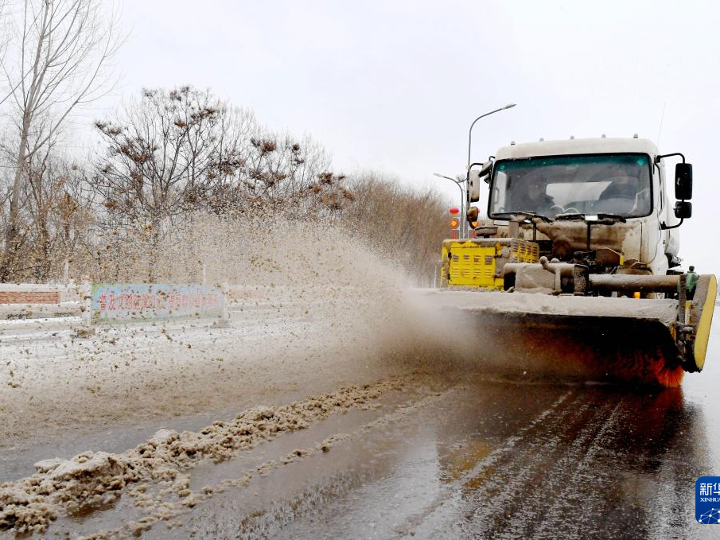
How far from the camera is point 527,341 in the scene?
6.51m

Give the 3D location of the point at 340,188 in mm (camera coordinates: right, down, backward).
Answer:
(-844, -3572, -25709)

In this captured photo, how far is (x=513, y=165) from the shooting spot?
7.77m

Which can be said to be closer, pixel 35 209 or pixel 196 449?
pixel 196 449

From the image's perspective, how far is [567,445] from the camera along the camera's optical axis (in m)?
4.07

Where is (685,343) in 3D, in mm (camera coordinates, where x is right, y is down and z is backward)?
(2934, 660, -5316)

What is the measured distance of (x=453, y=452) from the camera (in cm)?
389

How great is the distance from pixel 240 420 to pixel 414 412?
145 centimetres

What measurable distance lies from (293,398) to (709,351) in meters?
8.54

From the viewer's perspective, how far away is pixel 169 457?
368 cm

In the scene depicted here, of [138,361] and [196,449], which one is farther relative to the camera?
[138,361]

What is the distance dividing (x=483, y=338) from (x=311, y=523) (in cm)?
420

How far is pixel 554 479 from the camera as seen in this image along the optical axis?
11.1ft

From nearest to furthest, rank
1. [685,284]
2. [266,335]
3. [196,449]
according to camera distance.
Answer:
[196,449] < [685,284] < [266,335]

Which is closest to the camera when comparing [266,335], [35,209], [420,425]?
[420,425]

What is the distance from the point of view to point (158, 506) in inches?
115

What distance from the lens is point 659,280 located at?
242 inches

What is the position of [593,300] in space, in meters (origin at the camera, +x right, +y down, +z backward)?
(2.22, 0.29, -5.58)

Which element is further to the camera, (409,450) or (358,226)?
(358,226)

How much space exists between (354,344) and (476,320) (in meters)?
3.11

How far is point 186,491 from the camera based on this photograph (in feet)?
10.1

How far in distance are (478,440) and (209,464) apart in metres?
1.85

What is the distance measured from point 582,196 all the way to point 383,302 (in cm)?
278
